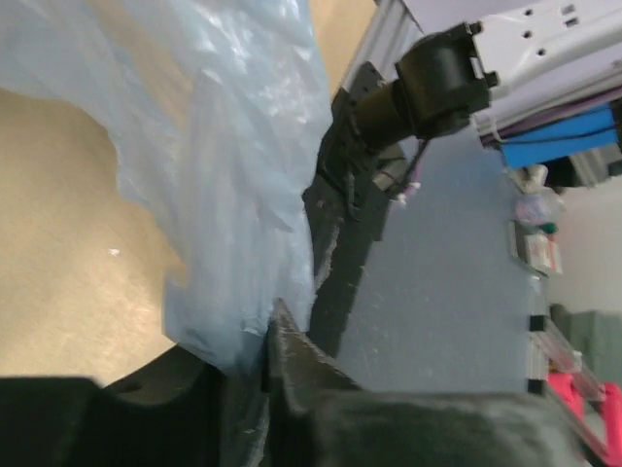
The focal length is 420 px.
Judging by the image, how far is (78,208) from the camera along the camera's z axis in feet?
0.831

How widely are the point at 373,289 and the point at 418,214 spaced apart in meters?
0.149

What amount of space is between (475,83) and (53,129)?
33.1cm

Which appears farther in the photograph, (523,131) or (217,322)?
(523,131)

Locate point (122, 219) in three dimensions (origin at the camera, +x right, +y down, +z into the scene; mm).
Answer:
(-127, -10, 273)

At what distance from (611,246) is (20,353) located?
3029 millimetres

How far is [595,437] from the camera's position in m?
0.769

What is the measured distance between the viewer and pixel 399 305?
0.470 m

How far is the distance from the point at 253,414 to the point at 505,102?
0.664 m

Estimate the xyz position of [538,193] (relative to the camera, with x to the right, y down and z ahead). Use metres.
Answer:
(0.411, -0.073, 0.789)

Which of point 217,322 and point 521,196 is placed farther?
point 521,196

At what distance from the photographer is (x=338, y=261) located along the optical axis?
41.2 centimetres

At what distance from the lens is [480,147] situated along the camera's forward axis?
74.8 cm

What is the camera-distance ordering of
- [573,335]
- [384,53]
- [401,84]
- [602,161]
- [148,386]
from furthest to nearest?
[573,335] > [602,161] > [384,53] > [401,84] > [148,386]

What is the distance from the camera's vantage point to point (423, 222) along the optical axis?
0.547m

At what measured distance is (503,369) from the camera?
62.1 centimetres

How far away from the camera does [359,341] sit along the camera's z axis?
16.04 inches
